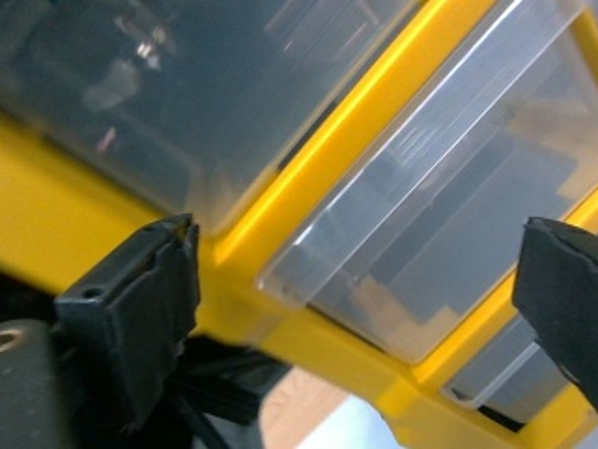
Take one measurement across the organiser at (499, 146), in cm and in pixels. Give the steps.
Real size ≈ 11.1 cm
Opposite edges: (336, 320), (581, 59)
Apparent size = sqrt((581 - 336)^2 + (320 - 59)^2) = 358 px
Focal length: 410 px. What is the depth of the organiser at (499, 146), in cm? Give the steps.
Distance from the camera = focal length * real size / apparent size = 410 * 11.1 / 358 = 12.7 cm
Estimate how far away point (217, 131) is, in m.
0.109
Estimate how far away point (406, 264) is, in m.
0.136
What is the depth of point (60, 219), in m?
0.099
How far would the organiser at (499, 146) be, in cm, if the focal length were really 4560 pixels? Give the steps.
Distance from the camera = focal length * real size / apparent size = 4560 * 11.1 / 358 = 141.4 cm
